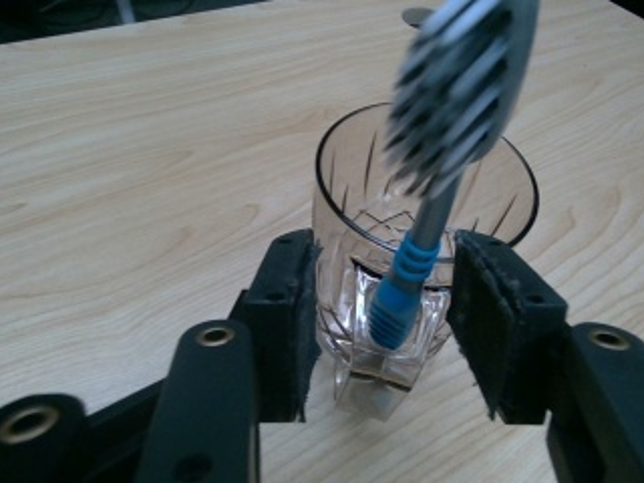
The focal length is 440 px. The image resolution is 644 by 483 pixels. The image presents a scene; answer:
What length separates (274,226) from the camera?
0.847ft

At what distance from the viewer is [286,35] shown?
39.0 cm

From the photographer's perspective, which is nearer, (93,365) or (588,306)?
(93,365)

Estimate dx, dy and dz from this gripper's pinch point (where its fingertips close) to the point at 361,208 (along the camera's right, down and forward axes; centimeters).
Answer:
(0.3, -2.3, 9.0)

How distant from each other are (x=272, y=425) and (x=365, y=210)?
0.105 m

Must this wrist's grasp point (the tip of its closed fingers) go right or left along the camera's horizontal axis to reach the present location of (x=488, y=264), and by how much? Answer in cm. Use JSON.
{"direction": "right", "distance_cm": 1.9}

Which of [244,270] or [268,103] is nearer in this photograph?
[244,270]

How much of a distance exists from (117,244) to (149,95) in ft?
0.445

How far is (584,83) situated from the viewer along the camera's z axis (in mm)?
384

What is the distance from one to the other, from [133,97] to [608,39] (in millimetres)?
466

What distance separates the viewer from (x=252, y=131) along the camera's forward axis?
1.010 ft

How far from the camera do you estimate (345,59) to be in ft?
1.227

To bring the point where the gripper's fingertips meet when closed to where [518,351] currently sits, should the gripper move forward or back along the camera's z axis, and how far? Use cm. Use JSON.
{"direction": "back", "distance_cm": 3.9}

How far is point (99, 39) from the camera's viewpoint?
362mm

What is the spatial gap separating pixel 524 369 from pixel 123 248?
8.65 inches

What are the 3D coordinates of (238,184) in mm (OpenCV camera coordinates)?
(-52, -36, 276)

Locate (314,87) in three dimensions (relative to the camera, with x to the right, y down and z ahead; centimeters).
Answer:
(-0.5, -12.2, 34.6)

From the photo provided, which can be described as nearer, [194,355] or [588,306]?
[194,355]

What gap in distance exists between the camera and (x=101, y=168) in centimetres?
27.6

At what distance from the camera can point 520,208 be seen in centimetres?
15.2

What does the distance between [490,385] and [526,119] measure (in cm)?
31.7

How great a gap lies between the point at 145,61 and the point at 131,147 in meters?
0.102

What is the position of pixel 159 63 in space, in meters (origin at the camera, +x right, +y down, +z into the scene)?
(-0.127, -0.140, 0.349)

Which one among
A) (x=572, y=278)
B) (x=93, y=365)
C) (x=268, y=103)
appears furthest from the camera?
(x=268, y=103)

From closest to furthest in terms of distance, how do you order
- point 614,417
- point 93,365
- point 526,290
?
point 614,417, point 526,290, point 93,365

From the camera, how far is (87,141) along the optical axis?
0.947 feet

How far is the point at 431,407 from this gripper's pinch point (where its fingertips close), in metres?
0.117
